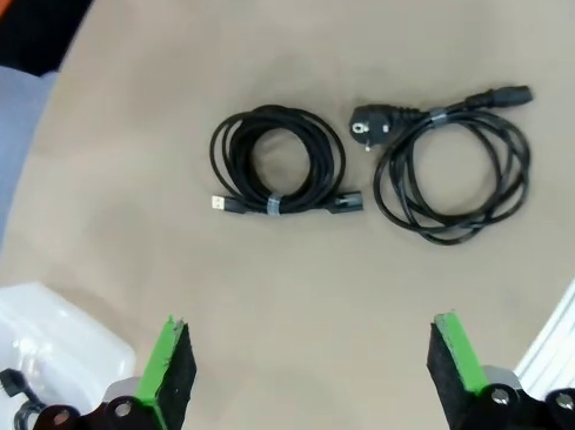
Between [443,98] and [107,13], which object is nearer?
[443,98]

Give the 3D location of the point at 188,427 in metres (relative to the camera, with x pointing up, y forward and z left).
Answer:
(-0.251, 0.455, 0.120)

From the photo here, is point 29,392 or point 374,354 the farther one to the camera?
point 29,392

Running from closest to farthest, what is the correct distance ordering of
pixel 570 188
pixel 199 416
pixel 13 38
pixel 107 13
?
pixel 570 188, pixel 107 13, pixel 199 416, pixel 13 38

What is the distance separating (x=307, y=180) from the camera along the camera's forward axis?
1.244 ft

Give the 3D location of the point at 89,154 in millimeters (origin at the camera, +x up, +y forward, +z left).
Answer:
(66, 432, 217)

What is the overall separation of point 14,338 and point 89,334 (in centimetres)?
14.3

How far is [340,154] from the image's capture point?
385 mm

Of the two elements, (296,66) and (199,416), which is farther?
(199,416)

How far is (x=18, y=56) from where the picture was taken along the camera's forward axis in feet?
1.88

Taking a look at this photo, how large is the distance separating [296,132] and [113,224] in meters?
0.23

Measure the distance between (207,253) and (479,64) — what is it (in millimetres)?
322

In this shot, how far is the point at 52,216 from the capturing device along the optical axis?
452 mm

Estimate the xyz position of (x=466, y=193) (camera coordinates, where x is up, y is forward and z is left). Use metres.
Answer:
(0.020, 0.371, -0.165)

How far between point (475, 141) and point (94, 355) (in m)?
0.42

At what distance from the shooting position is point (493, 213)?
1.189 ft

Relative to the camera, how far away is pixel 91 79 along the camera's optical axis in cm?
42.2

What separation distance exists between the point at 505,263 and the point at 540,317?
0.07 meters

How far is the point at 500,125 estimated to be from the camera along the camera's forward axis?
353 millimetres

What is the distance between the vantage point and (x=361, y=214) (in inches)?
15.36

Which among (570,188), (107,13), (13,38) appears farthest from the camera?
(13,38)

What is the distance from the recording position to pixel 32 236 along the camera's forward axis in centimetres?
46.1

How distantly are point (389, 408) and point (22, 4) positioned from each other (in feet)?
2.36
